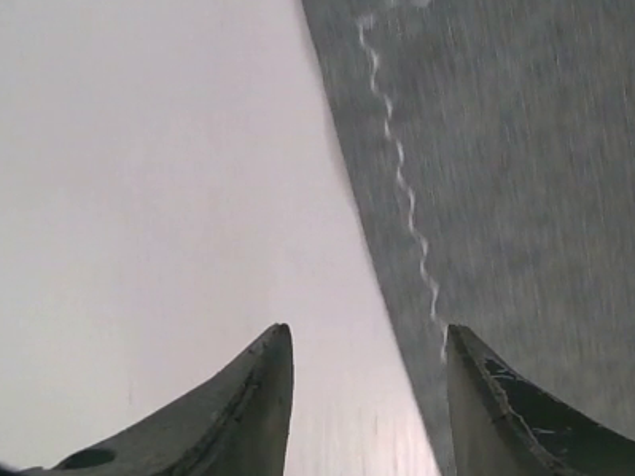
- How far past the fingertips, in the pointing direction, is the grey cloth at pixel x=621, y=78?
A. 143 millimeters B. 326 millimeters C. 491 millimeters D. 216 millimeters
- A. 143 millimeters
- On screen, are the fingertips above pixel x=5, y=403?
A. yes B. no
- A. yes
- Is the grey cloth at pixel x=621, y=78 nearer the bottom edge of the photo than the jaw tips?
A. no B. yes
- A. no
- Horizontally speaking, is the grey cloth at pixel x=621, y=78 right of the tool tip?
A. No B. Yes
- B. Yes
